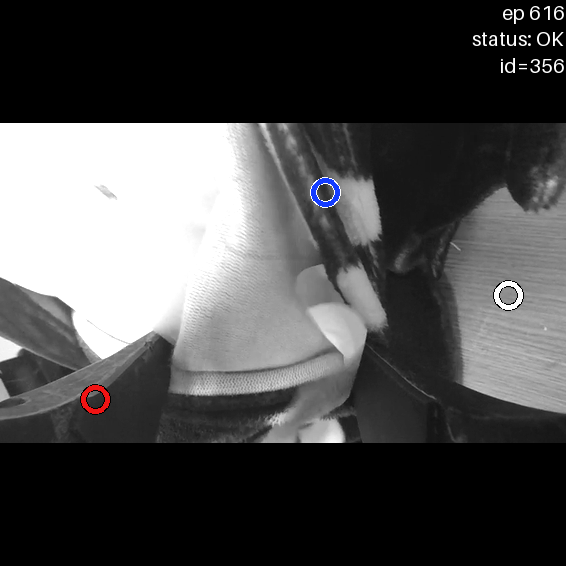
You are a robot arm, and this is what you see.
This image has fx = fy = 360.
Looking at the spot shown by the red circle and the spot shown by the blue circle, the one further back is the spot shown by the blue circle.
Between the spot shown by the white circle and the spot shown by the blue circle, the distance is 17.8 centimetres.
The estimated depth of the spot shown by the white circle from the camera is 22.4 centimetres.
